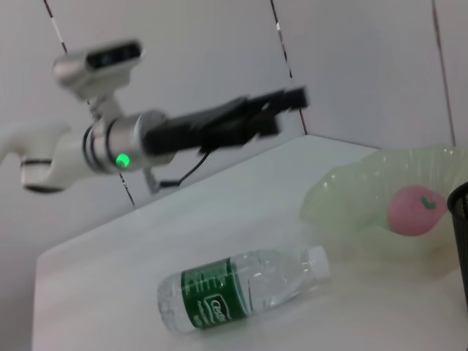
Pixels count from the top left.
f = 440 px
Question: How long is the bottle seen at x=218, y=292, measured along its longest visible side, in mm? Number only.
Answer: 176

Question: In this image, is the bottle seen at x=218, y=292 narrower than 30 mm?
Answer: No

